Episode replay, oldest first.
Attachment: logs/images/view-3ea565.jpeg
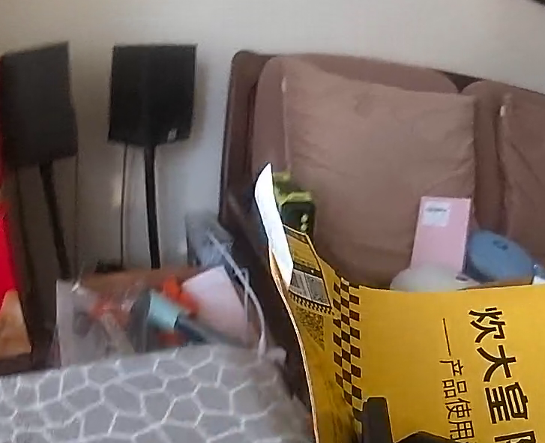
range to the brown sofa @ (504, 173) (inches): 49
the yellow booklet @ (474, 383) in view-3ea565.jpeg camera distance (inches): 5
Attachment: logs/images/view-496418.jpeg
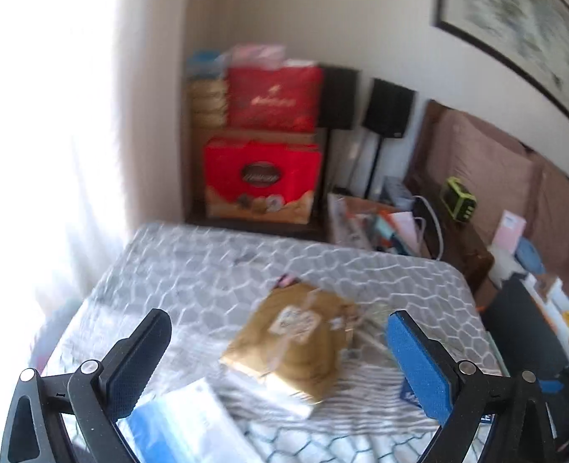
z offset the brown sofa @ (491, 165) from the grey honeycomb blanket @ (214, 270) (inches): 18
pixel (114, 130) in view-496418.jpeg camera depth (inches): 13
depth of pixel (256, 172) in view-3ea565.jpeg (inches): 45
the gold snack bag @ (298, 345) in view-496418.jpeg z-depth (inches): 8
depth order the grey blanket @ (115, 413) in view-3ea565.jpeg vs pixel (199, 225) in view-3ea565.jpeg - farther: pixel (199, 225) in view-3ea565.jpeg
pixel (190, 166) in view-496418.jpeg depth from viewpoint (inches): 30
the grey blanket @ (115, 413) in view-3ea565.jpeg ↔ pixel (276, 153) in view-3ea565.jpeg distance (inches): 32
